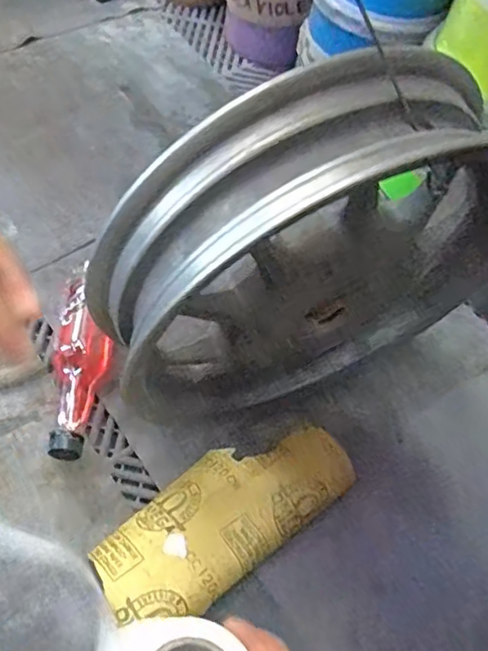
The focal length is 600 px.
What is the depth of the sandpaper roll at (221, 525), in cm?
50.4
